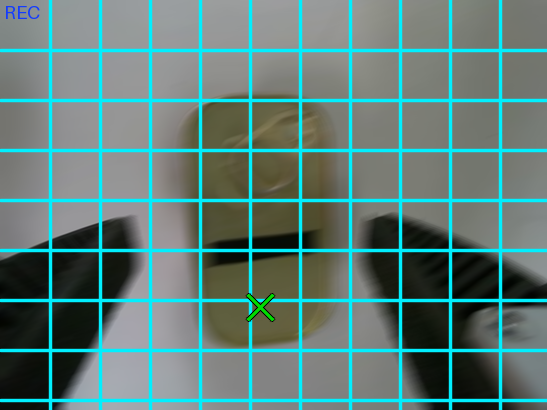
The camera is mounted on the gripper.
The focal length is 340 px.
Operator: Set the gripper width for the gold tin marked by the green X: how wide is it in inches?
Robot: Roughly 2.2 in
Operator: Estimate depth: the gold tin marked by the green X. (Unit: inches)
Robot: Roughly 5.4 in
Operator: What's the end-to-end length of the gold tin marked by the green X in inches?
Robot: Roughly 3.9 in
